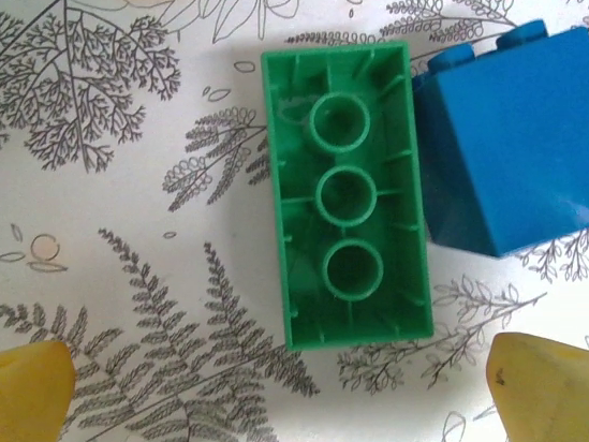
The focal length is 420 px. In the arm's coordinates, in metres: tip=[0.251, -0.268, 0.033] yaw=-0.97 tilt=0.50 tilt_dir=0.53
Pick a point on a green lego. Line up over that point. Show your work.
Green lego: at (357, 253)
Going straight down, the gripper lands at: (277, 337)
Gap right in the image ≈ 0.018 m
Gap up in the image ≈ 0.023 m
Image right, in the arm's axes = (cos(yaw), sin(yaw)) = (cos(-0.97), sin(-0.97)) = (0.565, -0.825)
Image up, in the arm's axes = (-sin(yaw), cos(yaw)) = (0.825, 0.565)
Move = gap right · image right + gap up · image up = 0.018 · (0.565, -0.825) + 0.023 · (0.825, 0.565) = (0.029, -0.002) m
New position = tip + move = (0.251, -0.268) + (0.029, -0.002) = (0.280, -0.270) m
Distance to move = √(0.029² + (-0.002)²) = 0.029 m
Lined up before the move (within 0.02 m)? 0.029 ≥ 0.02, so no
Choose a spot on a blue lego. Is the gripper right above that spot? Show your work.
Blue lego: at (515, 118)
Going straight down, the gripper lands at: (277, 337)
Gap right in the image ≈ 0.048 m
Gap up in the image ≈ 0.050 m
Image right, in the arm's axes = (cos(yaw), sin(yaw)) = (cos(-0.97), sin(-0.97)) = (0.565, -0.825)
Image up, in the arm's axes = (-sin(yaw), cos(yaw)) = (0.825, 0.565)
Move = gap right · image right + gap up · image up = 0.048 · (0.565, -0.825) + 0.050 · (0.825, 0.565) = (0.068, -0.011) m
New position = tip + move = (0.251, -0.268) + (0.068, -0.011) = (0.319, -0.279) m
Distance to move = √(0.068² + (-0.011)²) = 0.069 m
Lined up (within 0.02 m)? 0.069 ≥ 0.02, so no
